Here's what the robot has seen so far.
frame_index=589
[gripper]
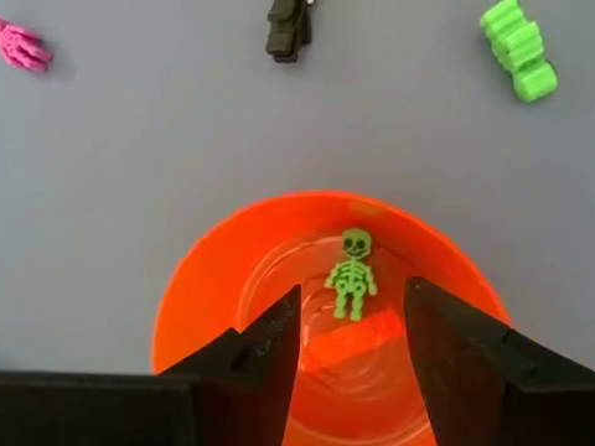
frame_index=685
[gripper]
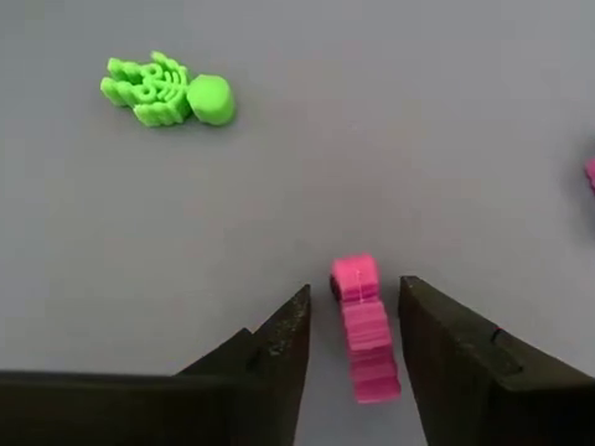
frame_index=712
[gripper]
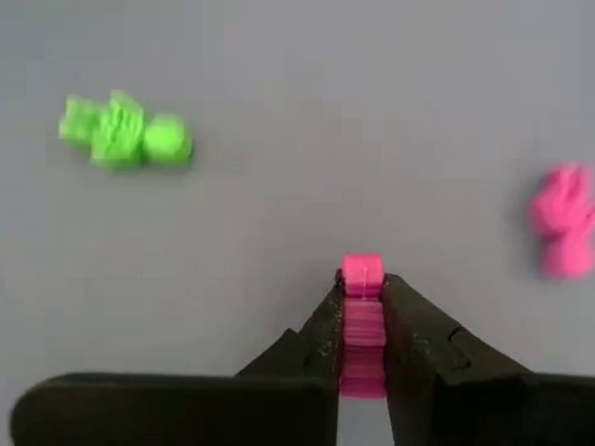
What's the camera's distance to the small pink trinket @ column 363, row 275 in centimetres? 9.9 cm
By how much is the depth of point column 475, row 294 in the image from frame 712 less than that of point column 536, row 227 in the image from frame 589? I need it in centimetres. 2.4 cm
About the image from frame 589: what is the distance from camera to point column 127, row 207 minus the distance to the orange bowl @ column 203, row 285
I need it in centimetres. 4.5 cm
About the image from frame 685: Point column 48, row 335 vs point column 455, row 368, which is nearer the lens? Point column 455, row 368
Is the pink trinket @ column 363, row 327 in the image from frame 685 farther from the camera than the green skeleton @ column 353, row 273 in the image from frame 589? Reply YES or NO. NO
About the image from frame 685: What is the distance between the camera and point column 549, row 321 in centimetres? 11.2 cm
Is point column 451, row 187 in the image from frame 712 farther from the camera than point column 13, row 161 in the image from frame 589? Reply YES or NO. NO
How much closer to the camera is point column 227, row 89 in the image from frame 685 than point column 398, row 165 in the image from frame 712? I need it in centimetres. 2.3 cm
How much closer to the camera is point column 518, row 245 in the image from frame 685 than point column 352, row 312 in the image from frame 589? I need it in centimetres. 4.1 cm
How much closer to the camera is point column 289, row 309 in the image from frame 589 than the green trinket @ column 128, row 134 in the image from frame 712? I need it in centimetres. 3.1 cm
